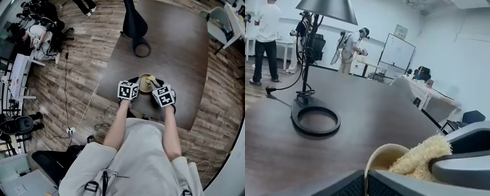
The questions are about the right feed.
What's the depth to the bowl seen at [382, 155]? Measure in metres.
The depth is 0.135 metres.
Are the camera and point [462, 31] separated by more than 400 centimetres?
no
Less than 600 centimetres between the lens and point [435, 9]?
yes
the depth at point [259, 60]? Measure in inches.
Around 64.0 inches.
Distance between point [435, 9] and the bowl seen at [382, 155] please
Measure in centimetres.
About 464.1 centimetres apart.
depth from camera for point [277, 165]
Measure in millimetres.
That's 174 millimetres.
